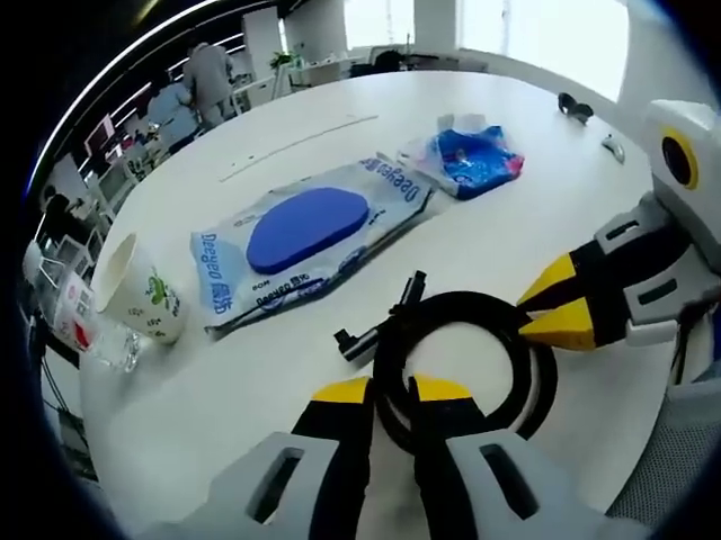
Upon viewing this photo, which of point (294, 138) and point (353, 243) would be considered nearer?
point (353, 243)

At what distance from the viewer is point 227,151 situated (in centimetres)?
36.6

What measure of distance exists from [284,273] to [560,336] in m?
0.183

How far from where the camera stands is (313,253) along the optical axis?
176mm

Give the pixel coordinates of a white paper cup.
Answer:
[138, 290]

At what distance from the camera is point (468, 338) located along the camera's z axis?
139mm

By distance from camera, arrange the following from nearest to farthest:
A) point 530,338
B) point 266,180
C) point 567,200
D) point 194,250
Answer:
point 530,338, point 194,250, point 567,200, point 266,180

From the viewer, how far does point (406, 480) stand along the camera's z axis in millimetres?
93

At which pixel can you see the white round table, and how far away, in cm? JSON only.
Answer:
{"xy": [338, 124], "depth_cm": 35.2}

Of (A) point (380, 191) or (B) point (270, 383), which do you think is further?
(A) point (380, 191)

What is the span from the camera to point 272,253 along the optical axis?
0.561 feet

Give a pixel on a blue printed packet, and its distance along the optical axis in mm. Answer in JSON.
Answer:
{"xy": [473, 158], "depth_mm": 231}

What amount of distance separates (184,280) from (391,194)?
0.733 feet

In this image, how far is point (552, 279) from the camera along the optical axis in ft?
0.381

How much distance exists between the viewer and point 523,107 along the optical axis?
461mm

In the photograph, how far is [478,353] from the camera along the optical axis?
0.434 feet

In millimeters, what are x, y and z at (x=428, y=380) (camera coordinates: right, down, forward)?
(20, 45, 95)

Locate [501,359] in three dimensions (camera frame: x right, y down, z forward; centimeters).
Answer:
(7.3, 5.0, 12.8)

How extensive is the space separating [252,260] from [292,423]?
0.406 feet

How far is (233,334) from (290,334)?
0.049 meters
